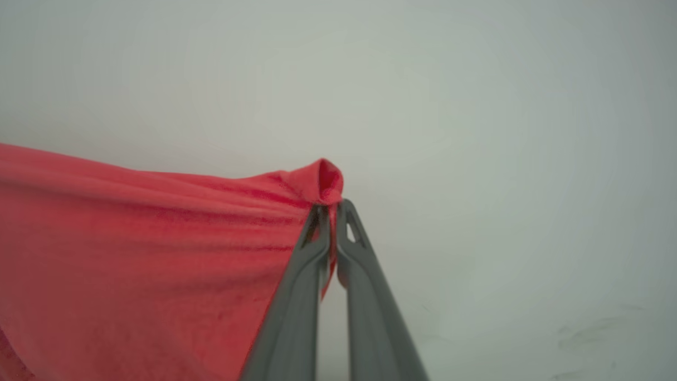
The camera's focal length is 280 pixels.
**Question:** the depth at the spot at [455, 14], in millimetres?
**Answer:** approximately 215 mm

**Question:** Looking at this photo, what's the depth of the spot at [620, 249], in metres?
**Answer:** approximately 0.305 m

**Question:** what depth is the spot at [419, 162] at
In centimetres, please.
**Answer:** approximately 26.4 cm

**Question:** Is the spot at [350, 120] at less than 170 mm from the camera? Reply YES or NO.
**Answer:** NO

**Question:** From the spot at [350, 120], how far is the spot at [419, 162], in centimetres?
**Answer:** approximately 7.8 cm

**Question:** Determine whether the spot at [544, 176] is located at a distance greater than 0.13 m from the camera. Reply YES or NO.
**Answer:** YES

